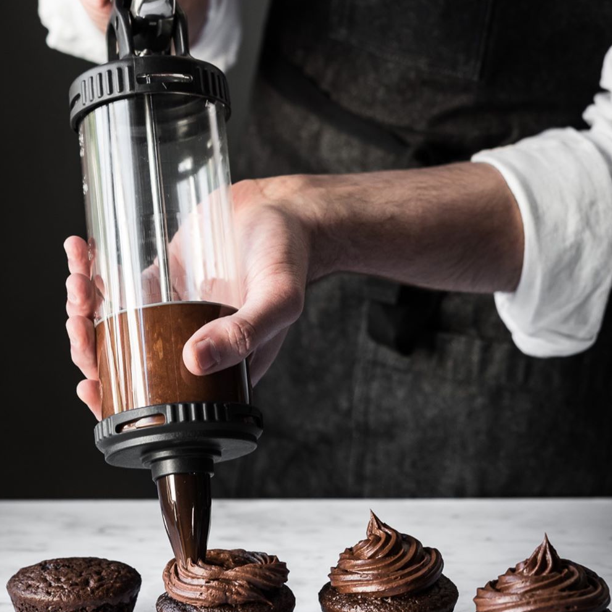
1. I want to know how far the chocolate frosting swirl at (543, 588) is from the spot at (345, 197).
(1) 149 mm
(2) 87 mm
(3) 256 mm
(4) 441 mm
3
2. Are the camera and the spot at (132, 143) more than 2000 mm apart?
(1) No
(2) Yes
1
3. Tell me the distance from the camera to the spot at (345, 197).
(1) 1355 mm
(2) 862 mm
2
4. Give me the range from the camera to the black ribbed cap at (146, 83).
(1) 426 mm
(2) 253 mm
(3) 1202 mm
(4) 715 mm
4
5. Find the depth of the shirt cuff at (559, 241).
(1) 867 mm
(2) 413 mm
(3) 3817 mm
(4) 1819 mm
1
